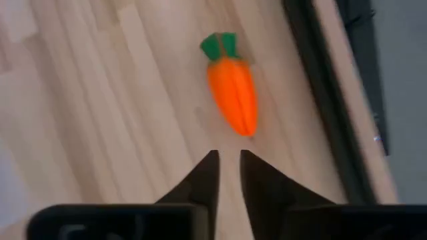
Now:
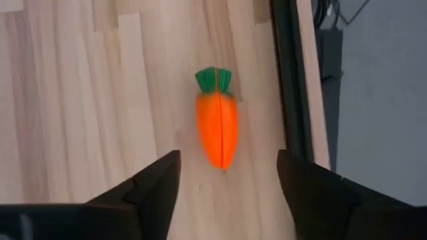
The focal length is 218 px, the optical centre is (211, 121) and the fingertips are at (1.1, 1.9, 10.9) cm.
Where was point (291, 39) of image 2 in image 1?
out of view
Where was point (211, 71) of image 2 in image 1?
[213, 37]
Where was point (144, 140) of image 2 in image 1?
[168, 124]
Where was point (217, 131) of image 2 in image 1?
[233, 97]
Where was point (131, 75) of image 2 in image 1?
[142, 64]
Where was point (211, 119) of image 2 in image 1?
[224, 86]
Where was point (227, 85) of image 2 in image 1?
[234, 48]
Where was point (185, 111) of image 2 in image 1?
[201, 87]
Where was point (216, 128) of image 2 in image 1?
[232, 94]
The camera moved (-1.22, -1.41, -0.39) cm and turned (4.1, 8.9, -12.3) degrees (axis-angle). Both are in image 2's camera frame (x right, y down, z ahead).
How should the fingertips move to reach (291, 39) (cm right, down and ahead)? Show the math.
Same point in image 1: out of view, so can't triangulate
Depth ≈ 20.6 cm
Right of the camera = (x − centre x) × depth ÷ focal length = (291 − 211) × 20.6 ÷ 218 = 7.6 cm
Down from the camera = (y − centre y) × depth ÷ focal length = (39 − 121) × 20.6 ÷ 218 = -7.7 cm
Offset = (right, down, depth) − fingertips = (7.6, -7.7, 20.6) − (1.1, 1.9, 10.9) = (6.5, -9.6, 9.7) cm
Between the fingers? no
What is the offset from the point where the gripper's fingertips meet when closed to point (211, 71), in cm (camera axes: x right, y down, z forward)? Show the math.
Same point in image 1: (213, 37)
Lens distortion: small
Without the rotation = (213, 37) rotated by (-4.1, -8.9, 12.3) degrees = (195, 53)
Shift in y = 53 − 71 = -18 px
Pixels from centre = 53 − 121 = -68 px
Depth = (focal length × move down − pixels from centre × move ahead) ÷ shift = (218 × (-1.41) − (-68) × (-0.39)) ÷ (-18) = (-307.38 − 26.52) ÷ (-18) = -333.9 ÷ (-18) = 18.5 cm
Right of the camera = (x − centre x) × depth ÷ focal length = (211 − 211) × 18.5 ÷ 218 = 0.0 cm
Down from the camera = (y − centre y) × depth ÷ focal length = (71 − 121) × 18.5 ÷ 218 = -4.2 cm
Offset = (right, down, depth) − fingertips = (0.0, -4.2, 18.5) − (1.1, 1.9, 10.9) = (-1.1, -6.1, 7.6) cm
Between the fingers? no
